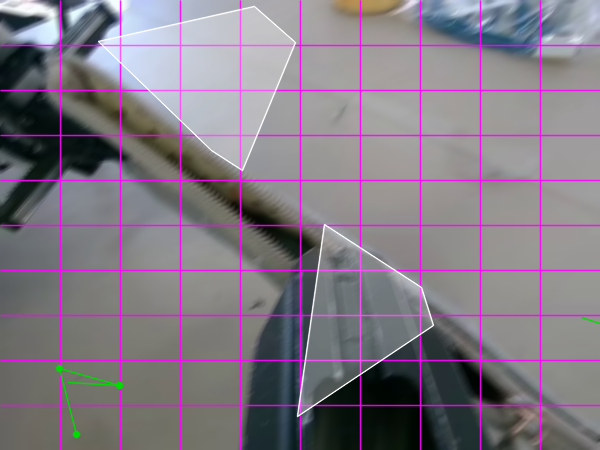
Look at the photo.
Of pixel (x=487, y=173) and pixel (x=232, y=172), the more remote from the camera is pixel (x=487, y=173).
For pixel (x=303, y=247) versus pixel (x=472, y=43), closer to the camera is pixel (x=303, y=247).
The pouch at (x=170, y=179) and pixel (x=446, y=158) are 25.2 cm apart.
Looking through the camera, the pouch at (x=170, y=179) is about 11.4 cm away.
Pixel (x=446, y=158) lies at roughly 30.2 cm from the camera.
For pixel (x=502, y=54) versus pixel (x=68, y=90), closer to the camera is pixel (x=68, y=90).
